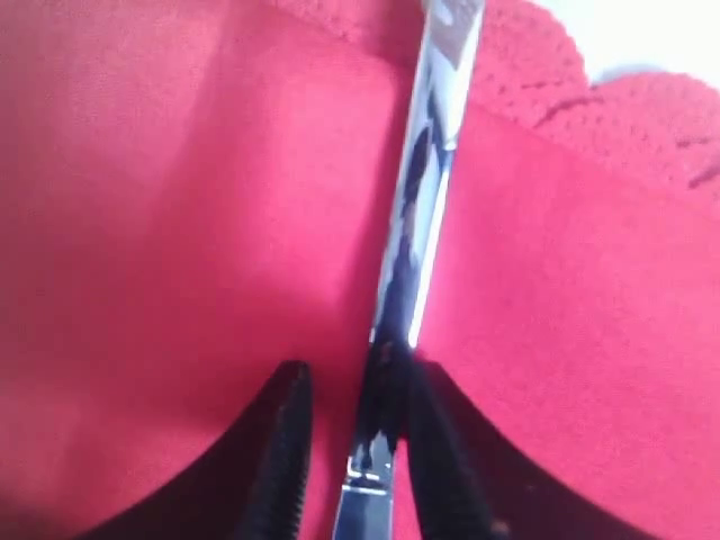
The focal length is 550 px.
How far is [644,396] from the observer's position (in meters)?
0.12

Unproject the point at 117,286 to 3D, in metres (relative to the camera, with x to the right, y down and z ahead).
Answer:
(-0.048, 0.008, 0.112)

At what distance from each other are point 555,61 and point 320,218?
2.13 inches

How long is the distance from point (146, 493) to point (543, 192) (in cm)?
10.4

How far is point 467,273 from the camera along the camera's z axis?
11.1cm

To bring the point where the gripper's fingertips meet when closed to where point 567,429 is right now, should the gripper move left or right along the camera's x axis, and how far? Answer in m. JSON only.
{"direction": "right", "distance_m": 0.042}

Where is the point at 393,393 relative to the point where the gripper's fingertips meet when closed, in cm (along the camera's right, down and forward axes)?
(0.6, -0.4, -0.8)

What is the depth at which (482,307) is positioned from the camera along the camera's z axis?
0.11 meters

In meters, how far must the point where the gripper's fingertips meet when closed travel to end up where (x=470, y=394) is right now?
0.02

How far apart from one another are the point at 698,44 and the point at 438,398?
84mm

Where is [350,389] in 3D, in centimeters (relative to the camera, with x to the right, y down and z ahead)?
(-0.1, 2.9, 11.5)

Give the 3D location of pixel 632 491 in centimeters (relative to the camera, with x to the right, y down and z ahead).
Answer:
(5.9, 5.2, 11.9)

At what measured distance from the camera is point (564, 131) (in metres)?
0.11

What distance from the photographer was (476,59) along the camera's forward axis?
0.10m

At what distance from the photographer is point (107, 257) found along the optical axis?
111 millimetres

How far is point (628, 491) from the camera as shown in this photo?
119mm

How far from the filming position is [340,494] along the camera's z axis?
0.388 feet

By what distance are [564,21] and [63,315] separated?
4.48 inches

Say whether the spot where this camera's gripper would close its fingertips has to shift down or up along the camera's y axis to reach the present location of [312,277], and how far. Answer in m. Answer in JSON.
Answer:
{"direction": "up", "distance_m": 0.028}

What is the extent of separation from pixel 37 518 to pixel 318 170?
0.316ft

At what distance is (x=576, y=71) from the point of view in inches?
4.22
